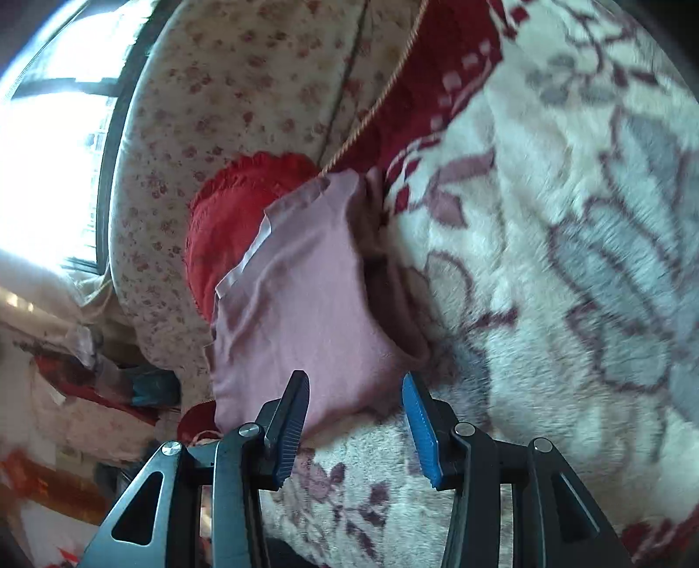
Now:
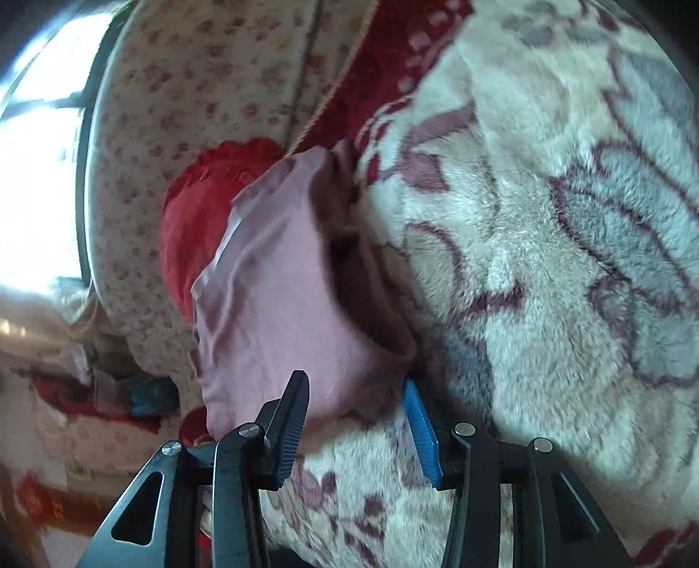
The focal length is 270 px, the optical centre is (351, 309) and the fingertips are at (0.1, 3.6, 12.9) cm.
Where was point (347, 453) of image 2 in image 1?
[358, 445]
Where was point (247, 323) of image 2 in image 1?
[269, 327]
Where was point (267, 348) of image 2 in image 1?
[288, 350]
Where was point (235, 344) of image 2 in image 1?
[254, 344]
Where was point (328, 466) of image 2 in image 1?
[338, 459]
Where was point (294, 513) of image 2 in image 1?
[295, 506]
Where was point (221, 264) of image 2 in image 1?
[248, 268]
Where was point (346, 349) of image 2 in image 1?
[372, 351]
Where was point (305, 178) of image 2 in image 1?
[340, 200]
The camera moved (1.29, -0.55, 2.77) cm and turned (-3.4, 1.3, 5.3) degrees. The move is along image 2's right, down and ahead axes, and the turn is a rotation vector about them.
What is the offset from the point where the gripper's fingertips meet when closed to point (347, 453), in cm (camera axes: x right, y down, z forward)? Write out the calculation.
Same point in image 1: (358, 445)
Lens distortion: large, but it mostly cancels out here
Without the rotation = (358, 445) rotated by (3.4, -1.3, -5.3) degrees = (363, 424)
Shift in y = 424 − 453 = -29 px
Pixels from centre = 424 − 309 = 115 px
Depth = (focal length × move down − pixels from centre × move ahead) ÷ shift = (270 × (-0.55) − 115 × 2.77) ÷ (-29) = (-148.5 − 318.55) ÷ (-29) = -467.05 ÷ (-29) = 16.1 cm
Right of the camera ≈ -0.3 cm
Down from the camera ≈ 9.5 cm
Offset = (right, down, depth) − fingertips = (-0.3, 9.5, 16.1) − (0.1, 3.6, 12.9) = (-0.4, 5.9, 3.2) cm
Between the fingers? no
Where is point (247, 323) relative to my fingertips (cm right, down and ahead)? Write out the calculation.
Same point in image 1: (269, 327)
Lens distortion: too large to triangulate
Estimated depth ≈ 30.1 cm
Right of the camera ≈ -12.3 cm
Down from the camera ≈ 1.7 cm
Offset = (right, down, depth) − fingertips = (-12.3, 1.7, 30.1) − (0.1, 3.6, 12.9) = (-12.4, -1.9, 17.2) cm
Between the fingers? no
